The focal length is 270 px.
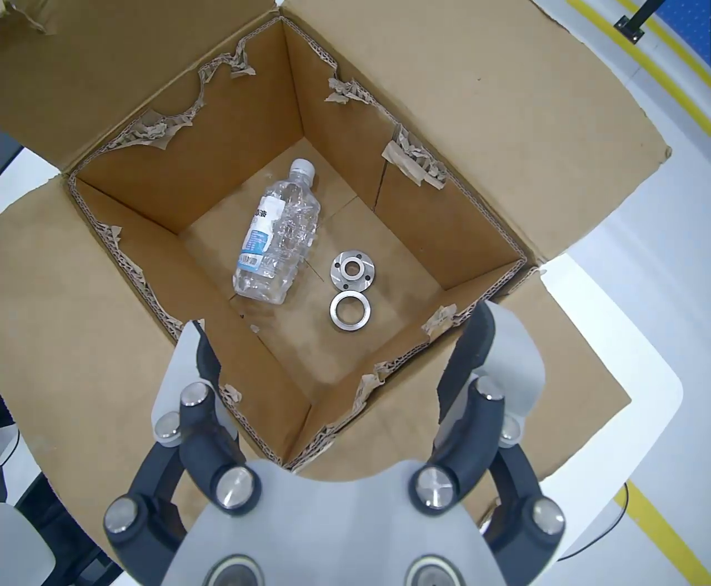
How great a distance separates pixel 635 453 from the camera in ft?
1.082

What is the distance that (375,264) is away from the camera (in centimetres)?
35.6

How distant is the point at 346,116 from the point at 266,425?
0.916ft

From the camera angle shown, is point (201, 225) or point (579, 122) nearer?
point (579, 122)

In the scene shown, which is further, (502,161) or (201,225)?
(201,225)

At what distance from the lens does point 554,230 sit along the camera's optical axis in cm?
18.7

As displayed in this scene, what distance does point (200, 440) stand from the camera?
0.219 ft

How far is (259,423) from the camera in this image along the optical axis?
203 millimetres

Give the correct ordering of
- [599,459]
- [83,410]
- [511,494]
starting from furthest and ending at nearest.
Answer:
[599,459]
[83,410]
[511,494]

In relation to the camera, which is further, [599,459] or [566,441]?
[599,459]

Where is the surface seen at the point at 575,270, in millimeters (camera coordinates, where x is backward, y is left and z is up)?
(-361, -316, 30)

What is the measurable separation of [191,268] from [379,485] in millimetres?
334

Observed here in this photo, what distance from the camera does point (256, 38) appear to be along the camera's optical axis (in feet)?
0.721

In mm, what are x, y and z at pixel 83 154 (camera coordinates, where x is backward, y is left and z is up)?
(-208, 224, 117)

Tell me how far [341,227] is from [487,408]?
316 millimetres

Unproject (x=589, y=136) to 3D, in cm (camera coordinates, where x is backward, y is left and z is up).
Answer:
(-17.7, -17.3, 11.2)

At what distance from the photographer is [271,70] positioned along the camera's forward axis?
25.3 cm

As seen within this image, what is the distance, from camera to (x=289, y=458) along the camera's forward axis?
194 mm

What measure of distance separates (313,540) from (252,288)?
278 mm

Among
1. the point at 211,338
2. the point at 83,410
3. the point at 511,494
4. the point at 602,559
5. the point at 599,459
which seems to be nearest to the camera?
the point at 511,494

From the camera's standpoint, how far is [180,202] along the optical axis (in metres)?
0.316

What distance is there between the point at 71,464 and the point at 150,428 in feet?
0.189

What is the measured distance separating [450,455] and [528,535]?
2.7 cm
